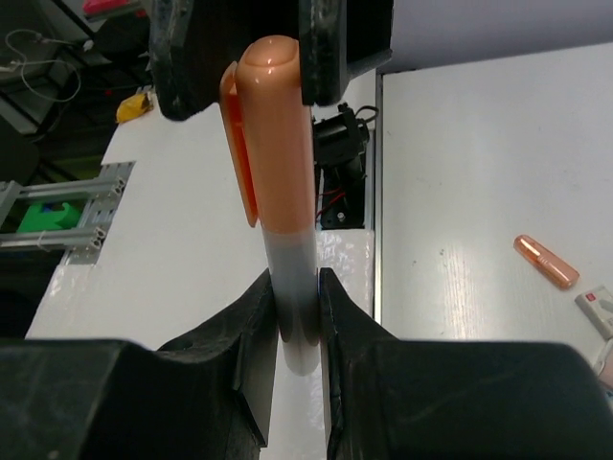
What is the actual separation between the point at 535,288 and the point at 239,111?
19.77 inches

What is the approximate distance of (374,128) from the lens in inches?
26.39

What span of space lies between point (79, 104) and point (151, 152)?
240.0 cm

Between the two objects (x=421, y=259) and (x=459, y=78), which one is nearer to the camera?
(x=421, y=259)

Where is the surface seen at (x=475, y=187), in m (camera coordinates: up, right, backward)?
(0.060, 0.242, -0.563)

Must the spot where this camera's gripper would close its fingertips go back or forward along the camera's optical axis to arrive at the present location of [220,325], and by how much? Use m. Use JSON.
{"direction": "back", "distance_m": 0.062}

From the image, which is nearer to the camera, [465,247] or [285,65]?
[285,65]

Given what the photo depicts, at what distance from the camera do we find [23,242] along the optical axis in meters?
0.733

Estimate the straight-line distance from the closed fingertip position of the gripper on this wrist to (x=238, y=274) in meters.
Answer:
0.462

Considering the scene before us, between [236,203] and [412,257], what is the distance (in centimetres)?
31.8

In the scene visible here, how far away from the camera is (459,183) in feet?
1.880

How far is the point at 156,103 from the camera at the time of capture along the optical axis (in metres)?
0.882

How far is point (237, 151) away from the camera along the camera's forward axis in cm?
8.3

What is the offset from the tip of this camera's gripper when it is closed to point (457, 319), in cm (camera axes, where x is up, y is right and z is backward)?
(-9.8, 18.7, -32.7)

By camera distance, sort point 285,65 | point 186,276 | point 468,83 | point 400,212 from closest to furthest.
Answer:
1. point 285,65
2. point 400,212
3. point 186,276
4. point 468,83

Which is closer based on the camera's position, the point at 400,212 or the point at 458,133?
the point at 400,212

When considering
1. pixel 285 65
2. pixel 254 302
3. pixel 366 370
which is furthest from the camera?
pixel 254 302

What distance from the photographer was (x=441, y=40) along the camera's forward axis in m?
0.705

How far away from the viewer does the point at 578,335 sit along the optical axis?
433mm

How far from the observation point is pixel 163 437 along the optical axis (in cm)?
4.2

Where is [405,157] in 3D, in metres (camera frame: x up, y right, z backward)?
(0.116, 0.151, -0.624)

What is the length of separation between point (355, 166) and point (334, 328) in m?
0.505

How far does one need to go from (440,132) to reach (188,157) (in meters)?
0.484

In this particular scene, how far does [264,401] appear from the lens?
3.71 inches

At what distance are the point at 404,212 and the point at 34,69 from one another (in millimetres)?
2495

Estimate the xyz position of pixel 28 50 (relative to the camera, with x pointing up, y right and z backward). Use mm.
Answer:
(1037, -1680, -2180)

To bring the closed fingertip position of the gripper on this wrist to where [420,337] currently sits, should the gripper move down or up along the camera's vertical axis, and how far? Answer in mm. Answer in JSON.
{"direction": "down", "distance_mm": 121}
